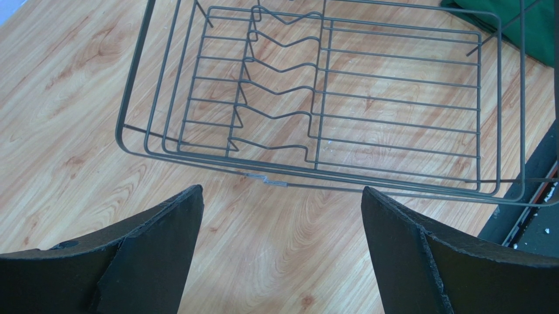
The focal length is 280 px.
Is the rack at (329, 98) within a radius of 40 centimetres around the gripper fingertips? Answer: yep
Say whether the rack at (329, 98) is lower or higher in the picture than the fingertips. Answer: higher
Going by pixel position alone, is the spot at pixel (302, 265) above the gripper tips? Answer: nope
